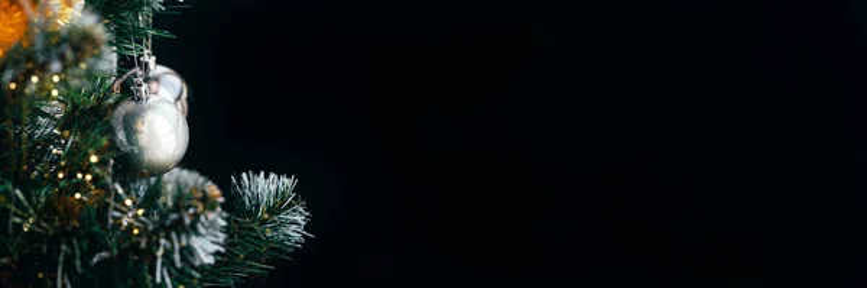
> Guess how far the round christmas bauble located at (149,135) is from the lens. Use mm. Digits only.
942
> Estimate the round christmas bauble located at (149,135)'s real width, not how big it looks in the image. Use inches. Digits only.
2.4
